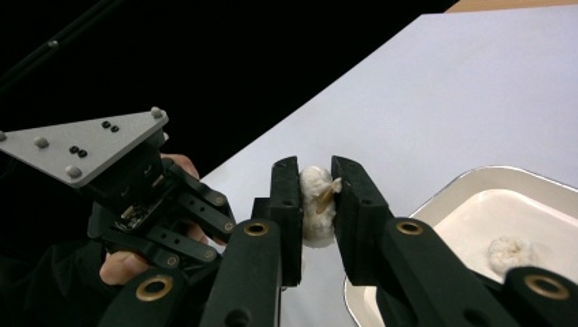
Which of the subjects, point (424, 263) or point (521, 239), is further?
point (521, 239)

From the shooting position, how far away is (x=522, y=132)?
0.237m

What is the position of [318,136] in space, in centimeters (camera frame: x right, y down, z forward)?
(4.2, -3.7, 41.4)

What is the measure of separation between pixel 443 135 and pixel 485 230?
0.114 m

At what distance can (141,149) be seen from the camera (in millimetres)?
181

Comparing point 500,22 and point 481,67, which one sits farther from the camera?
point 500,22

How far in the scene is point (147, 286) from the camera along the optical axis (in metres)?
0.055

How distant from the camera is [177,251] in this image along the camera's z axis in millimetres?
179

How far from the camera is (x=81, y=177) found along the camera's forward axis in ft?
0.494

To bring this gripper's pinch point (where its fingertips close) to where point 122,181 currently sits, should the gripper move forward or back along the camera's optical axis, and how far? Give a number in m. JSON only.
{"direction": "forward", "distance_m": 0.059}

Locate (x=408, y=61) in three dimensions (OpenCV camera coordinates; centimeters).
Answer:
(17.5, -14.8, 43.2)

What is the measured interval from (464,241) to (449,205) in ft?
0.096

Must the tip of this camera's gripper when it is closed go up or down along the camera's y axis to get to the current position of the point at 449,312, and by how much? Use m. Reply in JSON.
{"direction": "down", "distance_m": 0.017}

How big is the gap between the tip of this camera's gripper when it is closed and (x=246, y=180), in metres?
0.331

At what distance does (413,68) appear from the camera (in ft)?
1.334

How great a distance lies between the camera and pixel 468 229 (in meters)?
0.202

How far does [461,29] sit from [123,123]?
45.0cm

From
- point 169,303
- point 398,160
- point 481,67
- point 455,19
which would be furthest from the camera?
point 455,19

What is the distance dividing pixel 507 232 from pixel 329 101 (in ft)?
1.092

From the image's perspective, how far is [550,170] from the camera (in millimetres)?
203

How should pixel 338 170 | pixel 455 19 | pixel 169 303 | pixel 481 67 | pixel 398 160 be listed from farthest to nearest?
pixel 455 19
pixel 481 67
pixel 398 160
pixel 338 170
pixel 169 303

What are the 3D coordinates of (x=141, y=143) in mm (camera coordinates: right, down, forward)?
(-90, -12, 181)

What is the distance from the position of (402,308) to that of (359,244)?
0.020 m

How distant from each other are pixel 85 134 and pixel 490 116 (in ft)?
1.038

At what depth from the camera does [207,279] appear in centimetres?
6.3

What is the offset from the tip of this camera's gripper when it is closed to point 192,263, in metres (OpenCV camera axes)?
(-0.067, 0.055, 0.068)
